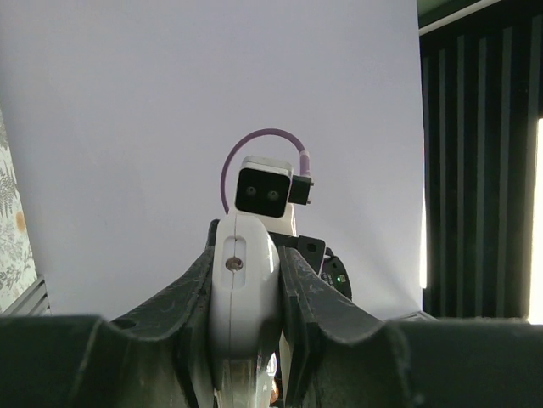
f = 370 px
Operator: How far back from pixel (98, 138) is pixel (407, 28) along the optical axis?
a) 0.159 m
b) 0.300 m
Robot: a
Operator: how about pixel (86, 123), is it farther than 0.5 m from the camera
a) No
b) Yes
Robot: b
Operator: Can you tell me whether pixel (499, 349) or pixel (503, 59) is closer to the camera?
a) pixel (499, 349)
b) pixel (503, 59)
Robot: a
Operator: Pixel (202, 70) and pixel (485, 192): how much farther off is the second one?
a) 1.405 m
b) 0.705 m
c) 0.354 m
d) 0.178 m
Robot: a
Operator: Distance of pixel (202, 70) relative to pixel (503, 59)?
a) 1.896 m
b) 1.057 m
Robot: a
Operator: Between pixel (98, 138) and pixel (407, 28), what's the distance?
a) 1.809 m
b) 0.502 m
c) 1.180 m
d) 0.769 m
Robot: d
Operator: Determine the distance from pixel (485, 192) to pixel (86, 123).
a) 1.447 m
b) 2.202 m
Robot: b
